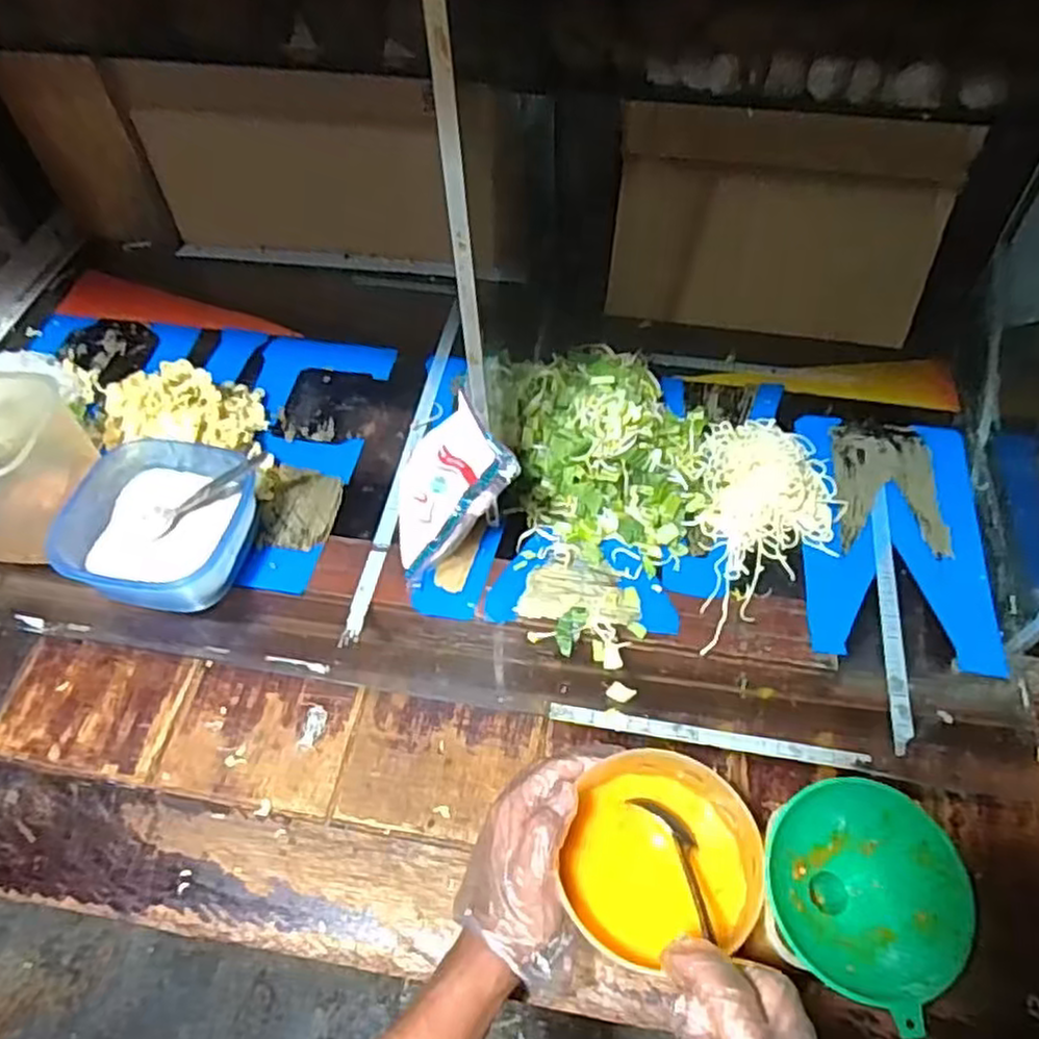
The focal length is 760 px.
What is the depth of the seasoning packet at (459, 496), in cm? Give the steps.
Endpoints: (509, 449), (405, 575)
Physical size ≈ 11.0 cm
Size in pixels = √((509 − 405)² + (575 − 449)²) = 163 px
Depth = focal length × physical size / size in pixels = 760 × 11.0 / 163 = 51.3 cm
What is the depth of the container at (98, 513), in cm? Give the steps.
Endpoints: (50, 525), (255, 525)
Physical size ≈ 14.9 cm
Size in pixels = 255 − 50 = 205 px
Depth = focal length × physical size / size in pixels = 760 × 14.9 / 205 = 55.2 cm
